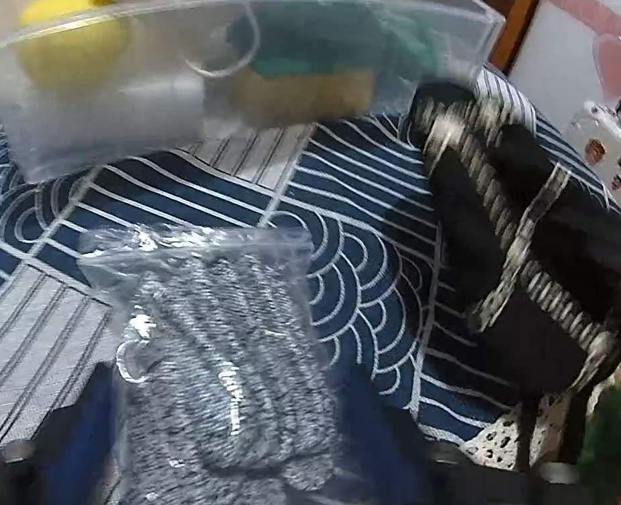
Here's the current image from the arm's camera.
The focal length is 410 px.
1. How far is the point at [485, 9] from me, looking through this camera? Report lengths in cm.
~19.1 cm.
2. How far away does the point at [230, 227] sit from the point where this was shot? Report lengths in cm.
~15.6 cm.
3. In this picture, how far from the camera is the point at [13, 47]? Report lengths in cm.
~9.2 cm.
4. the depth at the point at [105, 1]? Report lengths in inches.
~4.6 in.
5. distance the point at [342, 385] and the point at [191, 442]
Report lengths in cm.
~4.4 cm.
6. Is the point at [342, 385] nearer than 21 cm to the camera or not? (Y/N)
Y.
